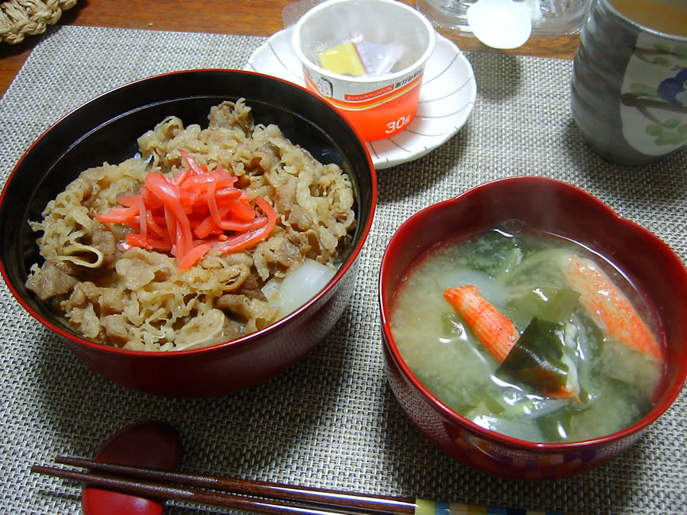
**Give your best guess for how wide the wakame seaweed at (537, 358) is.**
about 0.02 metres

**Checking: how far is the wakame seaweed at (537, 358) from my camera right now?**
about 0.27 metres

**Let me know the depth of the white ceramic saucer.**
about 0.40 metres

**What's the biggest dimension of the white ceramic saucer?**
about 0.12 metres

